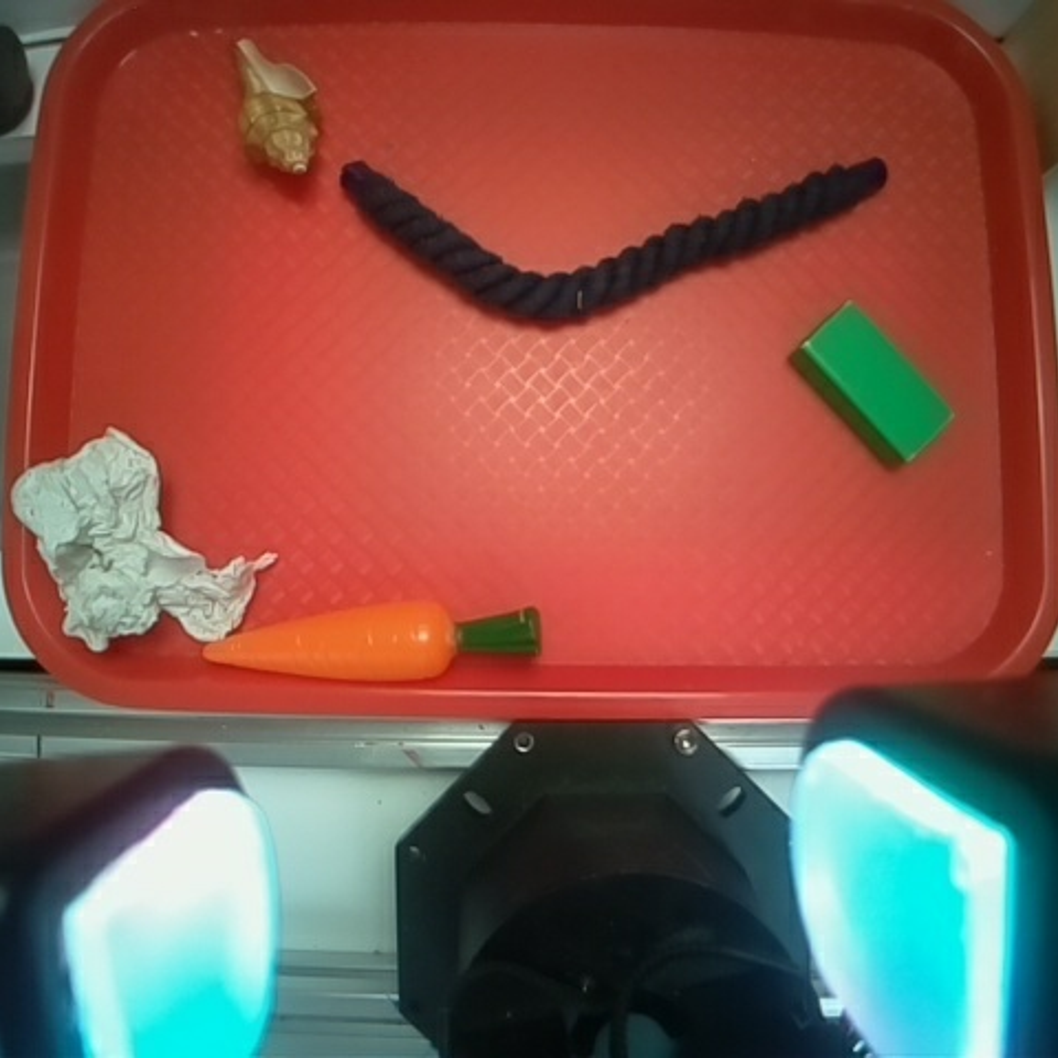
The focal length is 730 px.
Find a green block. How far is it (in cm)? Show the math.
Location: (873, 380)
Edges: (818, 327), (930, 446)
Size in the image = sqrt((930 - 818)**2 + (446 - 327)**2) = 163 px
Actual size ~ 6.2 cm
Distance from the camera = focal length * actual size / size in the image = 730 * 6.2 / 163 = 27.8 cm
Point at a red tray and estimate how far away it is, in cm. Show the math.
Location: (536, 684)
Edges: (14, 360), (1054, 360)
Size in the image = 1054 - 14 = 1040 px
Actual size ~ 40.5 cm
Distance from the camera = focal length * actual size / size in the image = 730 * 40.5 / 1040 = 28.4 cm
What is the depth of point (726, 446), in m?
0.28
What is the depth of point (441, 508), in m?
0.28
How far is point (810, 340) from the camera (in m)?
0.27
